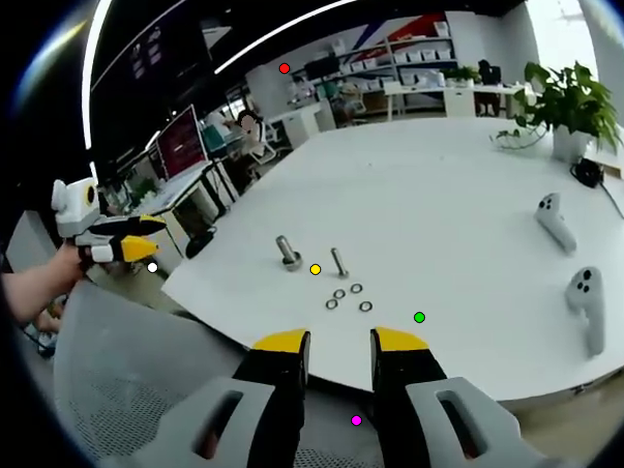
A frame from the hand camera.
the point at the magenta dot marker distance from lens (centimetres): 17.4
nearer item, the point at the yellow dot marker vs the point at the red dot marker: point at the yellow dot marker
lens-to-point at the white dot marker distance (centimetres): 257.2
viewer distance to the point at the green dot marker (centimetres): 24.5
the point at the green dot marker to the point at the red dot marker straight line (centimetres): 623.9
